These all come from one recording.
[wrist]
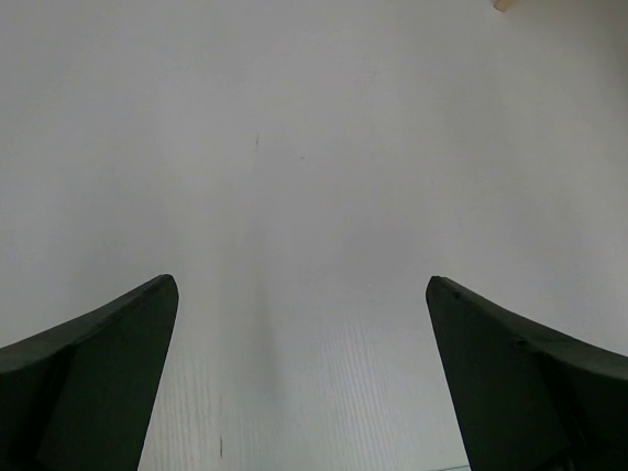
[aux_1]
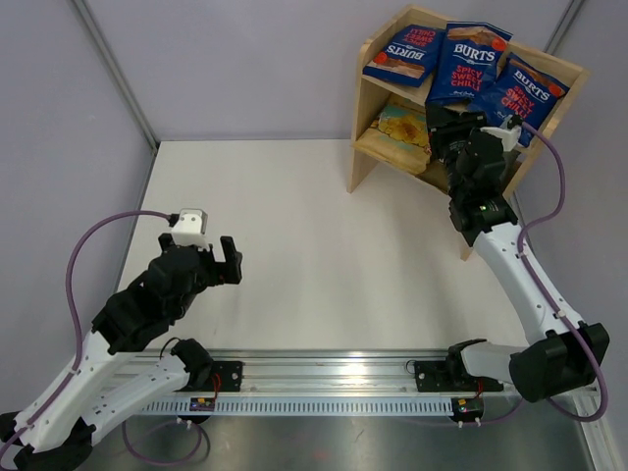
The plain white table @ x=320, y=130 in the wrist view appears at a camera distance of 17.2 inches.
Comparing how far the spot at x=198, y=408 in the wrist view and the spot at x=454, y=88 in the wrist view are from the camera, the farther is the spot at x=454, y=88 in the wrist view.
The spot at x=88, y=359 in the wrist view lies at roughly 3.5 inches from the camera.
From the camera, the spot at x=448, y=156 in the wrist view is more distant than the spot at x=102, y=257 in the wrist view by 2.6 inches.
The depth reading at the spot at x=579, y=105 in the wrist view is 18.9 inches.
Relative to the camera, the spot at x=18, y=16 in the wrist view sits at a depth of 17.1 inches.
